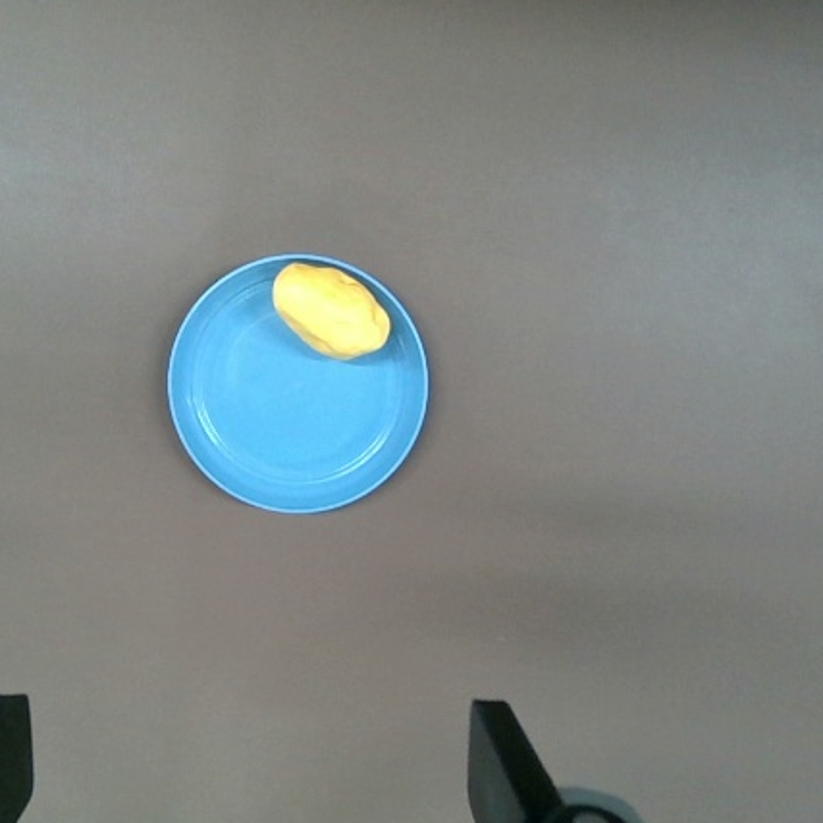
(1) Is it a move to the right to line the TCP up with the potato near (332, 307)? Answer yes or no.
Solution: yes
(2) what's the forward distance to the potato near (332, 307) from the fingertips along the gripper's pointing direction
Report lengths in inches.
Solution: 15.2in
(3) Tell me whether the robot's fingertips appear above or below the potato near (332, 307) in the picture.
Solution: below
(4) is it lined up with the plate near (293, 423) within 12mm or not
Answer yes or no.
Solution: no
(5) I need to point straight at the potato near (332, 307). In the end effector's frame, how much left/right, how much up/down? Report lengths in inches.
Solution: right by 1.3in, then up by 4.5in
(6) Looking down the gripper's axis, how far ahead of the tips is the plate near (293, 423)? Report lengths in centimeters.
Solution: 43.9cm
